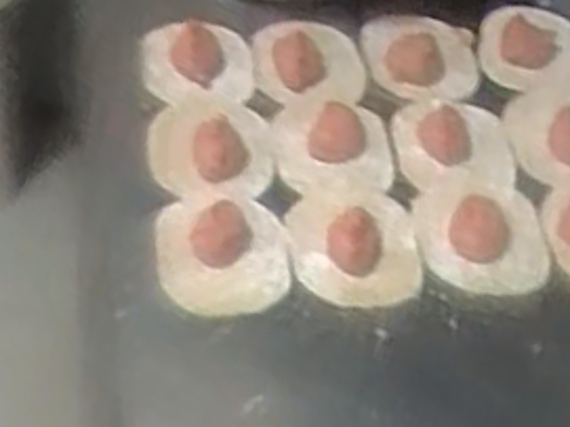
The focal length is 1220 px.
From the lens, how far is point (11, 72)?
1694 mm

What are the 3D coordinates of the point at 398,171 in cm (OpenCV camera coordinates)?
(6.8, -2.5, 74.4)

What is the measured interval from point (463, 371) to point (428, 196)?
11.5 centimetres

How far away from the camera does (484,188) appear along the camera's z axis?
73.1 cm

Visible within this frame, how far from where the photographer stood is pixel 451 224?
0.700m

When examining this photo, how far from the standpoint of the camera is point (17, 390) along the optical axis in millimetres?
1650

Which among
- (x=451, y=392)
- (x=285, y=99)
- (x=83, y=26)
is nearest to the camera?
(x=451, y=392)

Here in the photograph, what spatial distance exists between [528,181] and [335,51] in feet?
0.525

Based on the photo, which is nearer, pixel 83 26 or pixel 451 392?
pixel 451 392

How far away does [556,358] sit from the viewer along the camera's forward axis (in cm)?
66.8

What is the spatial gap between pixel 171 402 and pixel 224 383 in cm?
3.0

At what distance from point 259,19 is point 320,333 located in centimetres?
27.3

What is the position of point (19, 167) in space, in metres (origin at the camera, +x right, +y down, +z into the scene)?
(-0.376, -0.066, 1.714)

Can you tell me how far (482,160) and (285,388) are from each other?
0.210 meters

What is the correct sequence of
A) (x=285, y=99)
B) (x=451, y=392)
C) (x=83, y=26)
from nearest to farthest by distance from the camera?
(x=451, y=392)
(x=285, y=99)
(x=83, y=26)

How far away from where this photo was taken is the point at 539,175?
0.744 meters

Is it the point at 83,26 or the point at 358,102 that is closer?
the point at 358,102

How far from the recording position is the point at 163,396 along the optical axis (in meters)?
0.615

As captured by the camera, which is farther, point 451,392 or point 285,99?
point 285,99

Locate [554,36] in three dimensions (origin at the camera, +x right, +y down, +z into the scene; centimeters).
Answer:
(18.0, -11.8, 83.4)

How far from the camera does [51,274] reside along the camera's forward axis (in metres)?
1.674

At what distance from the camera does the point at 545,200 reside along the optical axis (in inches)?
28.49
